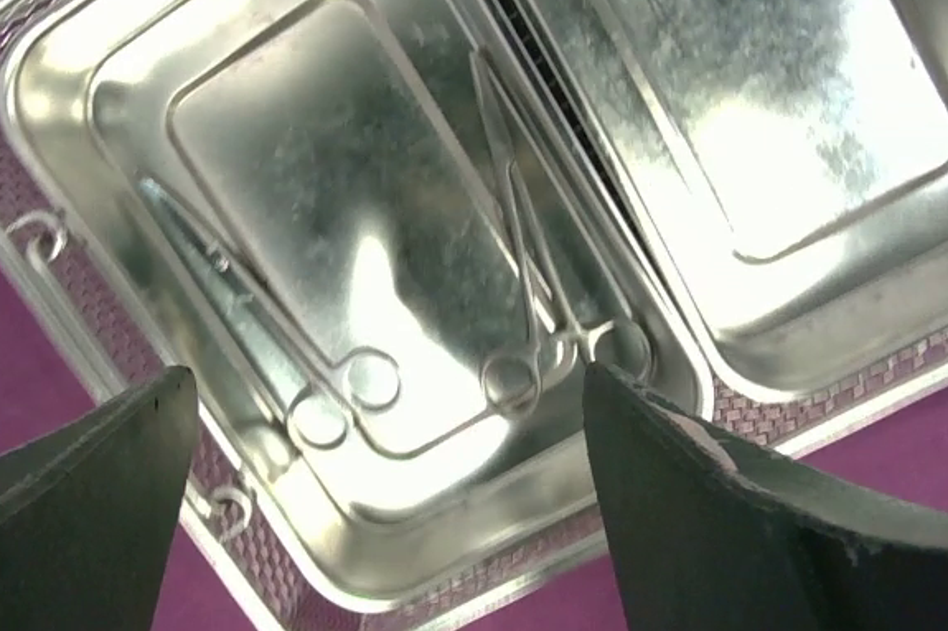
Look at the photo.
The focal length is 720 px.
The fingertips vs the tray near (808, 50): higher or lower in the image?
lower
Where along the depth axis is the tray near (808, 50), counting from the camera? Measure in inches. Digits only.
10.1
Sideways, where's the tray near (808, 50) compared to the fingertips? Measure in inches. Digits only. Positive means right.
6.0
